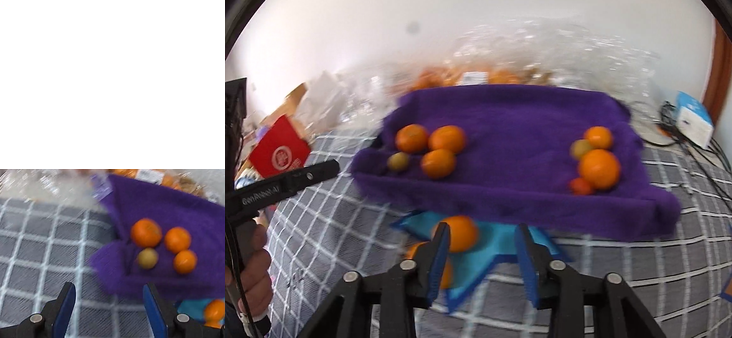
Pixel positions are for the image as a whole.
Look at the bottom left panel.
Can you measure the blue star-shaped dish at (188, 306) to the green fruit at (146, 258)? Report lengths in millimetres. roughly 87 mm
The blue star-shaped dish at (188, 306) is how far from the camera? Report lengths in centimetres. roughly 19.0 cm
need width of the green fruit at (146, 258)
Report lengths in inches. roughly 1.1 in
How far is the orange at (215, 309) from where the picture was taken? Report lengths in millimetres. roughly 168 mm
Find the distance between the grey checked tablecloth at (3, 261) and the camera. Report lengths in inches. roughly 6.7 in
